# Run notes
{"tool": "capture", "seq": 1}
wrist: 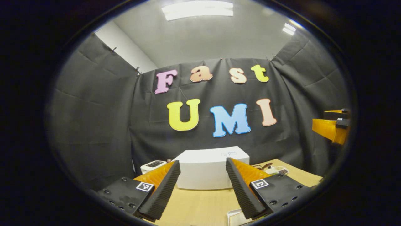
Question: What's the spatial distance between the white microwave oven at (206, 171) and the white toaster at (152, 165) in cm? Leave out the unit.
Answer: 42.8

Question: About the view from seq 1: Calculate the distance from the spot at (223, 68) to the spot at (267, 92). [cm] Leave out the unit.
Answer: 59.9

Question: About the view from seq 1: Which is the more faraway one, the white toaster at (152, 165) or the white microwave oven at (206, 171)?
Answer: white toaster

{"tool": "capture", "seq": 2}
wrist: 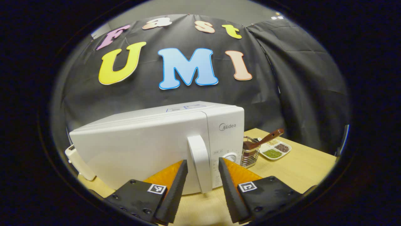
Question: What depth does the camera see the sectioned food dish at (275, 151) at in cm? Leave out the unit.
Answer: 34.0

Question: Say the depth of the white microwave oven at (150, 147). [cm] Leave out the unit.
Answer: 13.1

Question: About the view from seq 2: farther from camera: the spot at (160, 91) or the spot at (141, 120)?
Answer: spot at (160, 91)

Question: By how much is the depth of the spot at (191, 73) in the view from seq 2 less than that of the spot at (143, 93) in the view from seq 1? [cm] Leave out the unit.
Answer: 56.5

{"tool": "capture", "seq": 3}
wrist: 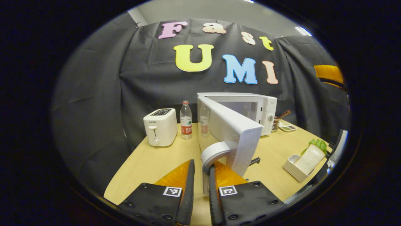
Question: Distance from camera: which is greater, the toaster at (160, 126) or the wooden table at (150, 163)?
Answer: toaster

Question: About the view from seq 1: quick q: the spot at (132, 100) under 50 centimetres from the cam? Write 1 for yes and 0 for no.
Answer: 0

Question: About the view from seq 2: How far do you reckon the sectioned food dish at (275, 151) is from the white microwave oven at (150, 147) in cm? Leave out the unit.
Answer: 49.6

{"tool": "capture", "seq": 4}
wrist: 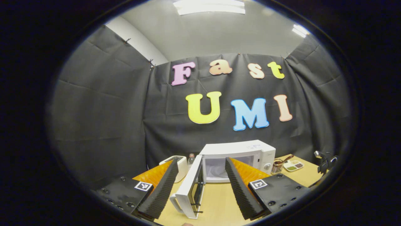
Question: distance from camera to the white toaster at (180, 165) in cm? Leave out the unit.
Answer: 60.3

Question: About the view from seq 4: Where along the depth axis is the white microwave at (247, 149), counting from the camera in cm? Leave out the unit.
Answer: 48.1

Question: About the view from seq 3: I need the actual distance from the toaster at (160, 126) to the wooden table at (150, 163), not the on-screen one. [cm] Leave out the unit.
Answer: 19.7

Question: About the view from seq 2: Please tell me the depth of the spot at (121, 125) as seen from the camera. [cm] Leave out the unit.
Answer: 12.3

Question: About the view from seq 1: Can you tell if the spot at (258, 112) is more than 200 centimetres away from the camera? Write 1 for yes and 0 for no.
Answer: 0

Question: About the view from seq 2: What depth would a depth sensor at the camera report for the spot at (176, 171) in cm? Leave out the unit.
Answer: 10.0

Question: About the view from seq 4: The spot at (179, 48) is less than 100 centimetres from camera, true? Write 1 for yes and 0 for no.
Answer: 0

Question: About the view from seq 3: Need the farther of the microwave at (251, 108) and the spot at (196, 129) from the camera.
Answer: spot at (196, 129)

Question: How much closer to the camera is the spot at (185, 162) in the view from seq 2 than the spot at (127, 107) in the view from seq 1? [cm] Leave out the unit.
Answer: 84.7

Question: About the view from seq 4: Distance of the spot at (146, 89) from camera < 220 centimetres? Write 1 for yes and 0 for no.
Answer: 1

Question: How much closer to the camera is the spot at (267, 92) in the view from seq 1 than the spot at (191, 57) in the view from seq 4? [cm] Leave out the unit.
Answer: 21.9

